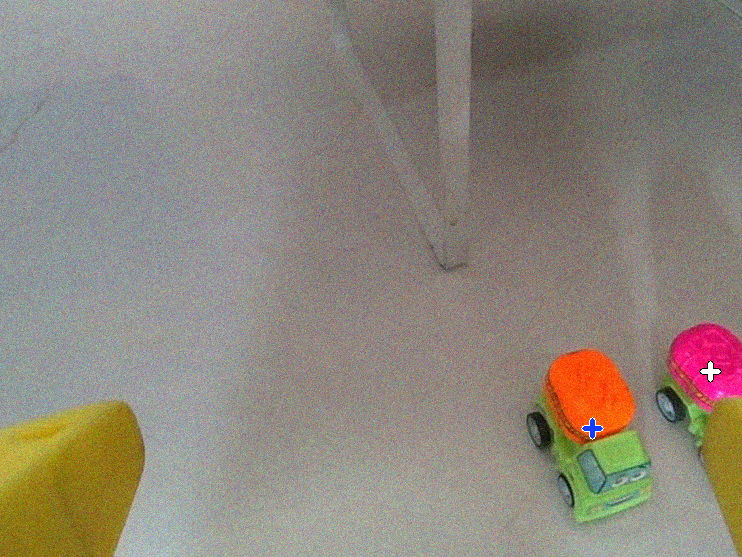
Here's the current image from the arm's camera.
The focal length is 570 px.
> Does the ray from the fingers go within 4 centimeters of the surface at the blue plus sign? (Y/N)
N
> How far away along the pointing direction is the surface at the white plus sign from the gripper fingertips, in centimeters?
Approx. 8.5 centimeters.
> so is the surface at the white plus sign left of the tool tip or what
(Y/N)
N
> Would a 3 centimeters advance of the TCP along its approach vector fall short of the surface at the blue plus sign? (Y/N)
Y
